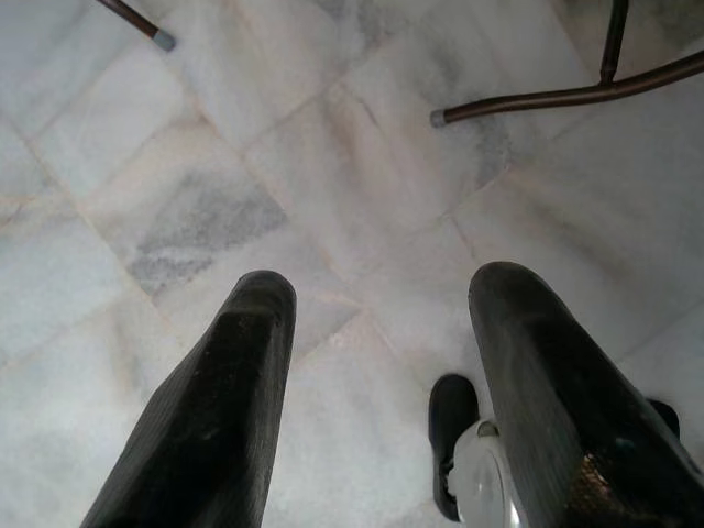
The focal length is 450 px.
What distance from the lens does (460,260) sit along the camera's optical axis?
0.66 metres

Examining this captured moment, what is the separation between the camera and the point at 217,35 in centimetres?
72.0

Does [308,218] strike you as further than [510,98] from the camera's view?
Yes

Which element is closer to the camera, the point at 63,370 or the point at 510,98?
the point at 510,98

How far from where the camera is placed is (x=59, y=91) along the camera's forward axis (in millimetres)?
726

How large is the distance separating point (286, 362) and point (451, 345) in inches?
22.98

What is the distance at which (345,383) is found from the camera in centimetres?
64.9

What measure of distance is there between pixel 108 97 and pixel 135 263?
0.906 ft

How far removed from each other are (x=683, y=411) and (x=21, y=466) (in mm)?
960

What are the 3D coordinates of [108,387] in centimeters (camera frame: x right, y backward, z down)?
(-36.8, -67.3, 18.6)

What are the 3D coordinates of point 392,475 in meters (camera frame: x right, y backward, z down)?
(0.055, -0.630, 0.299)

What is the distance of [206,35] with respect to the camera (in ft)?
2.36

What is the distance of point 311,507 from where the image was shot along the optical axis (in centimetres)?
63.2

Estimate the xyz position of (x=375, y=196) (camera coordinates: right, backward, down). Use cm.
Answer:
(3.3, -67.6, -10.2)

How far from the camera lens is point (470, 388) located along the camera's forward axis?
24.78 inches

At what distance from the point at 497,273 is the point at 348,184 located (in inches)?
23.52

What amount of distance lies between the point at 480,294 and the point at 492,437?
26.8 cm

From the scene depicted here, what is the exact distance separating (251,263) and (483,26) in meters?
0.52

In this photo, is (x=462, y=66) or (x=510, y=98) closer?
(x=510, y=98)

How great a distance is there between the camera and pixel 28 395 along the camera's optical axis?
679 millimetres

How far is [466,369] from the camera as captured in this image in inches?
25.26
